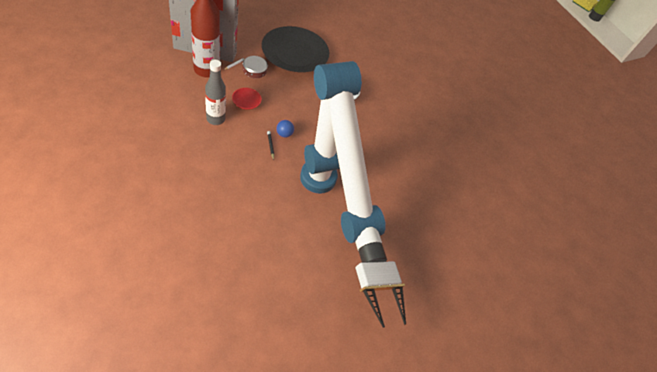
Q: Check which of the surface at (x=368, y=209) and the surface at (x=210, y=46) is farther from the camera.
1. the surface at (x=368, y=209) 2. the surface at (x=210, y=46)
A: 2
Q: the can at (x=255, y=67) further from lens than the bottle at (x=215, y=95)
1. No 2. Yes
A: 2
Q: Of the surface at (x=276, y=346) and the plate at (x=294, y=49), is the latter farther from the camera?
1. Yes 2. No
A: 1
